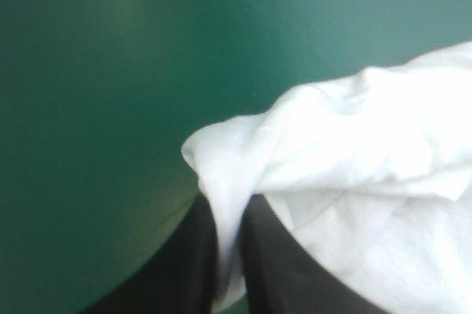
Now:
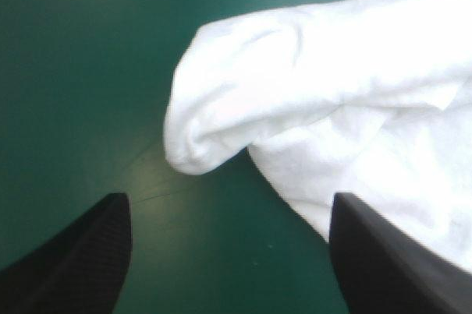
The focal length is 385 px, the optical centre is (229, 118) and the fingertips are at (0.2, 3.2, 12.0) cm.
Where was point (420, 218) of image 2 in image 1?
out of view
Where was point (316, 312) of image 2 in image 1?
out of view
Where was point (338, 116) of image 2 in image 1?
[342, 205]
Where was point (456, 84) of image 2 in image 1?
[468, 169]
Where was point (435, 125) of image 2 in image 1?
[454, 211]
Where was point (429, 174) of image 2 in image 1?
[451, 269]
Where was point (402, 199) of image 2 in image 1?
[422, 300]
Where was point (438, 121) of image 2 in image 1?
[456, 207]
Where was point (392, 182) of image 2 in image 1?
[408, 280]
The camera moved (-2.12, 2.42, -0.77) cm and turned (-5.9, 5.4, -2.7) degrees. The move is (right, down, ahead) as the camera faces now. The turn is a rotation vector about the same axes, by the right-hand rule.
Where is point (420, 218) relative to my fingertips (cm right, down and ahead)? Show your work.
Same point in image 1: out of view, so can't triangulate
Depth by eye ≈ 19.3 cm
Right of the camera = (x - centre x) * depth / focal length = (420 - 229) * 19.3 / 385 = 9.6 cm
Down from the camera = (y - centre y) * depth / focal length = (218 - 118) * 19.3 / 385 = 5.0 cm
Offset = (right, down, depth) - fingertips = (9.6, 5.0, 19.3) - (0.2, 3.2, 12.0) = (9.4, 1.8, 7.3) cm
Would the fingertips close on that exact spot? no
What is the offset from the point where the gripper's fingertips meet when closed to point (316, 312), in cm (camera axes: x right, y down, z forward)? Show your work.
Same point in image 1: out of view, so can't triangulate
Depth by eye ≈ 21.3 cm
Right of the camera = (x - centre x) * depth / focal length = (316 - 229) * 21.3 / 385 = 4.8 cm
Down from the camera = (y - centre y) * depth / focal length = (312 - 118) * 21.3 / 385 = 10.7 cm
Offset = (right, down, depth) - fingertips = (4.8, 10.7, 21.3) - (0.2, 3.2, 12.0) = (4.6, 7.5, 9.3) cm
Would the fingertips close on that exact spot? no
